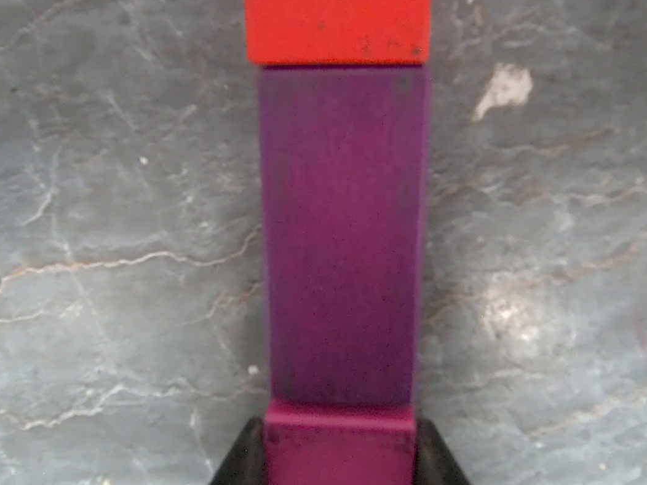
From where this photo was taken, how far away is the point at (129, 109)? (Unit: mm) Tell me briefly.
The range from the camera to the point at (129, 109) is 86 millimeters.
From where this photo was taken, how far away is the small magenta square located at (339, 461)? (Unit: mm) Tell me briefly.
The range from the camera to the small magenta square located at (339, 461) is 83 millimeters.
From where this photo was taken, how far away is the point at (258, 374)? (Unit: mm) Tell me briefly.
The range from the camera to the point at (258, 374) is 101 millimeters.
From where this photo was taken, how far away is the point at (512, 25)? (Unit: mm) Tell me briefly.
The range from the camera to the point at (512, 25) is 72 millimeters.
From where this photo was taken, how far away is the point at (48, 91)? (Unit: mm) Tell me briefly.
The range from the camera to the point at (48, 91) is 87 millimeters.
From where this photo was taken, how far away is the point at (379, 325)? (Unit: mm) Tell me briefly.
The range from the camera to the point at (379, 325) is 76 millimeters.
